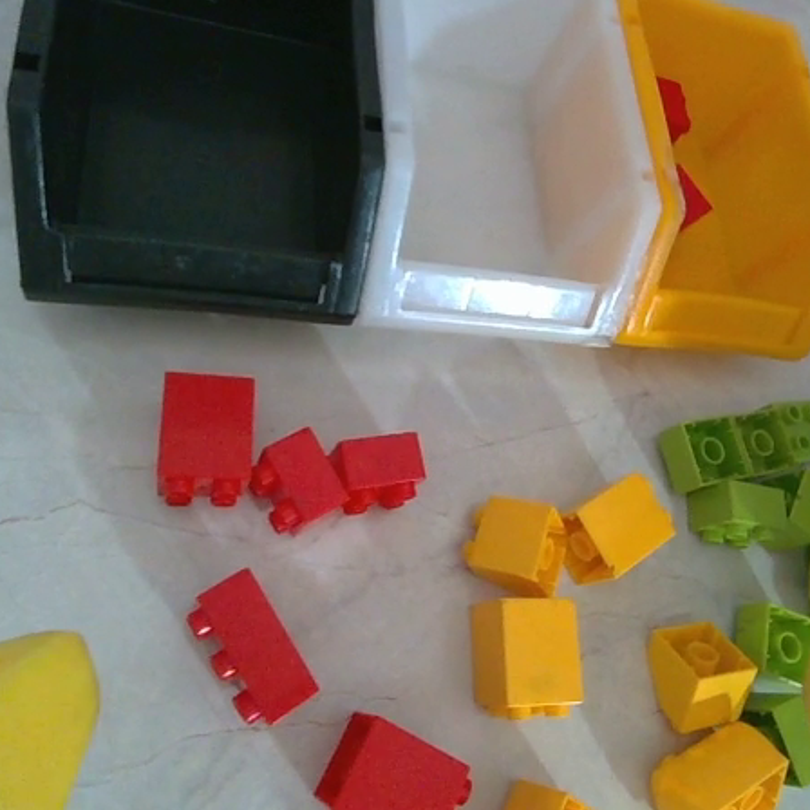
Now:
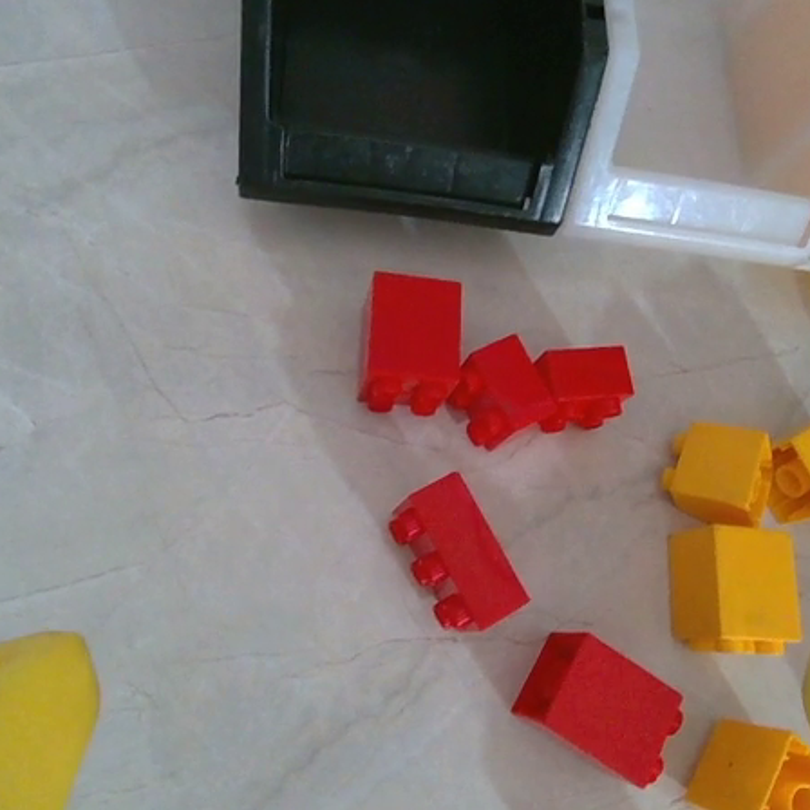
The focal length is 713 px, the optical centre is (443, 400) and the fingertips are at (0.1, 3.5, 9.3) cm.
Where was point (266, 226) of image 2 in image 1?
[61, 323]
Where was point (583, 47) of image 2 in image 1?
[361, 158]
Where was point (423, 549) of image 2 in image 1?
[215, 645]
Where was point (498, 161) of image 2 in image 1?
[289, 259]
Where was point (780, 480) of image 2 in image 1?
[573, 544]
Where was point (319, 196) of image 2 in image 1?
[109, 297]
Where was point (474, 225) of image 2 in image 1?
[271, 318]
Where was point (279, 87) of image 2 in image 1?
[74, 182]
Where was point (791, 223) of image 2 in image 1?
[575, 306]
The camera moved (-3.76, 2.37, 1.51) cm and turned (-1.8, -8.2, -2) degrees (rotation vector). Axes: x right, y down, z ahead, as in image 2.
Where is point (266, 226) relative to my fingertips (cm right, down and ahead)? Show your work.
Same point in image 1: (61, 323)
Lens distortion: small
With the camera's turn undone = (61, 323) rotated by (1.8, 8.2, 2) degrees = (186, 295)
Parallax in x = 186 − 266 = -80 px
Pixels from centre = 186 − 443 = -257 px
Depth = (focal length × move right − pixels from centre × move ahead) ÷ parallax = (713 × (-3.76) − (-257) × 1.51) ÷ (-80) = (-2680.88 − (-388.07)) ÷ (-80) = -2292.81 ÷ (-80) = 28.7 cm
Right of the camera = (x − centre x) × depth ÷ focal length = (266 − 443) × 28.7 ÷ 713 = -7.1 cm
Down from the camera = (y − centre y) × depth ÷ focal length = (226 − 400) × 28.7 ÷ 713 = -7.0 cm
Offset = (right, down, depth) − fingertips = (-7.1, -7.0, 28.7) − (0.1, 3.5, 9.3) = (-7.2, -10.5, 19.4) cm
Between the fingers? no
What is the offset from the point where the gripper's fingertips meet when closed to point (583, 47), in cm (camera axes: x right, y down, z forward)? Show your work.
Same point in image 1: (361, 158)
Lens distortion: small
With the camera's turn undone = (361, 158) rotated by (1.8, 8.2, 2) degrees = (472, 133)
Parallax in x = 472 − 583 = -111 px
Pixels from centre = 472 − 443 = 29 px
Depth = (focal length × move right − pixels from centre × move ahead) ÷ parallax = (713 × (-3.76) − 29 × 1.51) ÷ (-111) = (-2680.88 − 43.79) ÷ (-111) = -2724.67 ÷ (-111) = 24.5 cm
Right of the camera = (x − centre x) × depth ÷ focal length = (583 − 443) × 24.5 ÷ 713 = 4.8 cm
Down from the camera = (y − centre y) × depth ÷ focal length = (47 − 400) × 24.5 ÷ 713 = -12.1 cm
Offset = (right, down, depth) − fingertips = (4.8, -12.1, 24.5) − (0.1, 3.5, 9.3) = (4.7, -15.6, 15.2) cm
Between the fingers? no
